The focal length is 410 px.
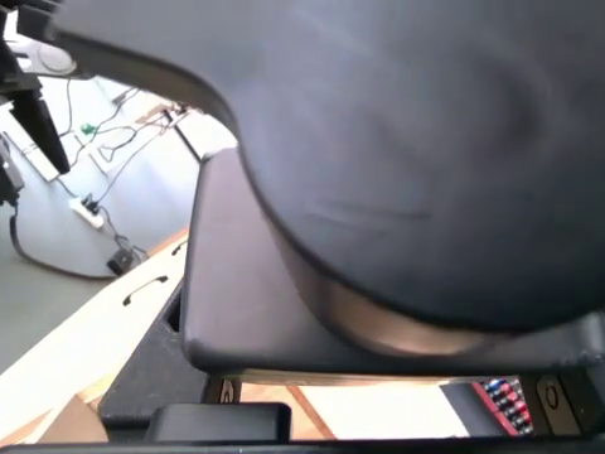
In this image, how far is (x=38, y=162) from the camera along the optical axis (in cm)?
210.5

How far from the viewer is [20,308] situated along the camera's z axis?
1.49m

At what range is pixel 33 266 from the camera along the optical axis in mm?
1667

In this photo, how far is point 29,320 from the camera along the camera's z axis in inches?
58.74

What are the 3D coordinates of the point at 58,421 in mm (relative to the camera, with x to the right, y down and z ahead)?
(-313, 251, 549)

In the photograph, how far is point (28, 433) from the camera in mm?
513

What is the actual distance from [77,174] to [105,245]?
45.4 cm

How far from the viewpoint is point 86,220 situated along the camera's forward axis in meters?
2.18

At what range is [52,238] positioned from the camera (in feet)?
6.12

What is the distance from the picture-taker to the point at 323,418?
0.65 metres

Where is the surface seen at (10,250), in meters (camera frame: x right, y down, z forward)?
(-1.097, 0.088, 1.623)

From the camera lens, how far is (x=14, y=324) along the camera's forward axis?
1427 mm

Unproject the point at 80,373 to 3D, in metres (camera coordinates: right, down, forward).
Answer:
(-0.317, 0.211, 0.610)
